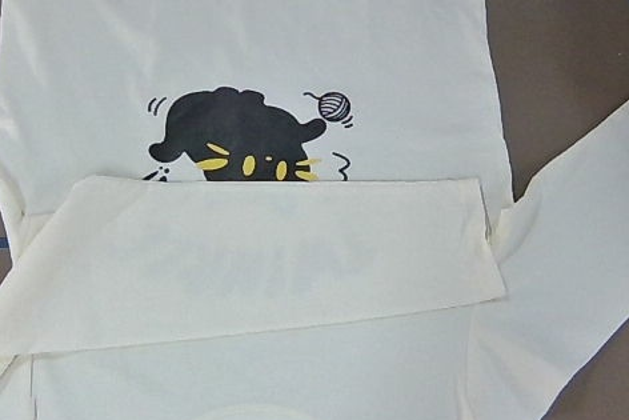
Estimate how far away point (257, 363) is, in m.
0.782
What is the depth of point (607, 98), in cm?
91.0
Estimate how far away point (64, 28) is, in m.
0.912
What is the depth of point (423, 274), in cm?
81.8
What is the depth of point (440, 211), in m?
0.847
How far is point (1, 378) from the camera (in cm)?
76.7
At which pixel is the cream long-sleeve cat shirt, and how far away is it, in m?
(288, 278), 0.812 m
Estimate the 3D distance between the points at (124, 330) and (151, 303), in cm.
3.1
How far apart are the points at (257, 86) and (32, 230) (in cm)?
24.5
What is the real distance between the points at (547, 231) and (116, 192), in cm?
39.1
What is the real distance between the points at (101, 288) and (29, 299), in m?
0.061
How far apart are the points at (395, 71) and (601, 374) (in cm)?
33.4
